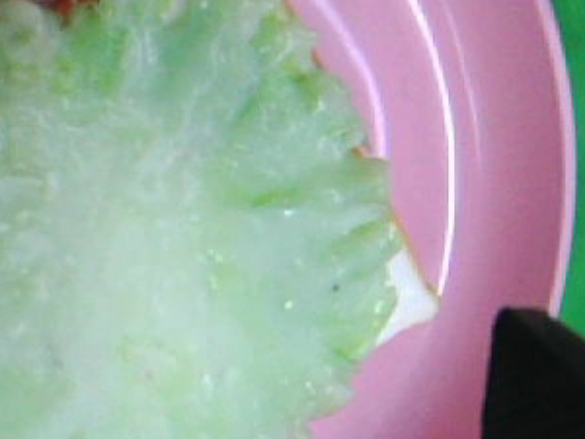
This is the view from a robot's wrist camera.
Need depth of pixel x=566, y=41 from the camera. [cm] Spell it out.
twenty-six centimetres

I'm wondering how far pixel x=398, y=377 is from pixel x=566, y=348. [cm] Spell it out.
fourteen centimetres

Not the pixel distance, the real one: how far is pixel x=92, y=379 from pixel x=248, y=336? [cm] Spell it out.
three centimetres

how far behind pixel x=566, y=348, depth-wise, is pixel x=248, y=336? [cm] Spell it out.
nine centimetres

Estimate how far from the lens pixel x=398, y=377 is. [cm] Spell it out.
twenty-five centimetres

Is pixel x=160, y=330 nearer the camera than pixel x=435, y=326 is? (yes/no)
yes

